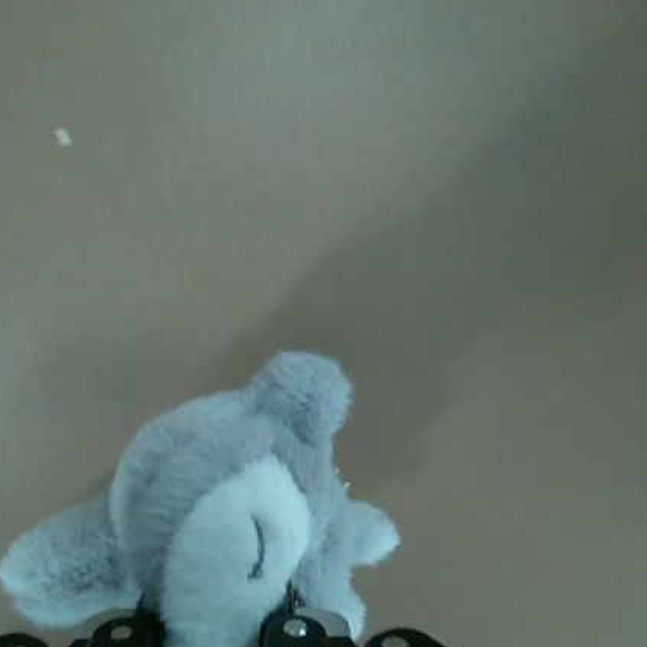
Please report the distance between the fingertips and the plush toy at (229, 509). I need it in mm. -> 44 millimetres
